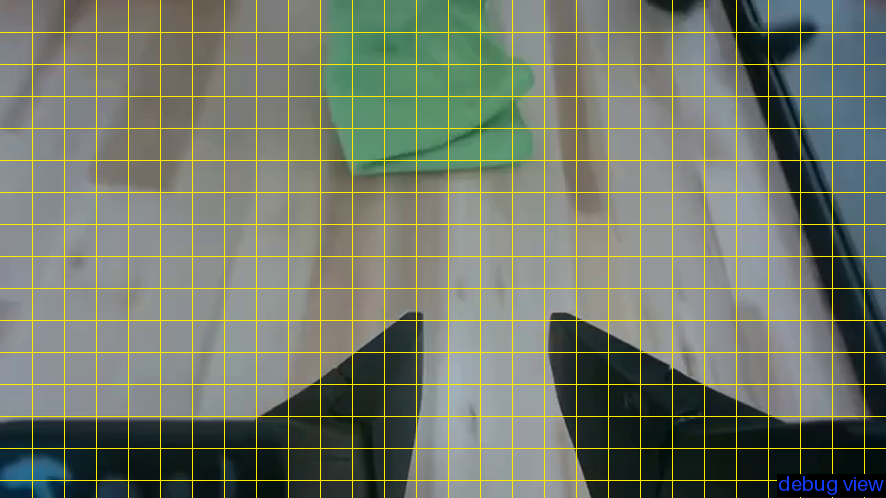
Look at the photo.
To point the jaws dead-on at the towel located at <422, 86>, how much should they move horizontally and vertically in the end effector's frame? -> Needs 1.1 in left and 2.1 in up to point at the towel located at <422, 86>.
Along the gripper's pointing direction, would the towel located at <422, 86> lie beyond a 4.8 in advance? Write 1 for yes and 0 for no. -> 1
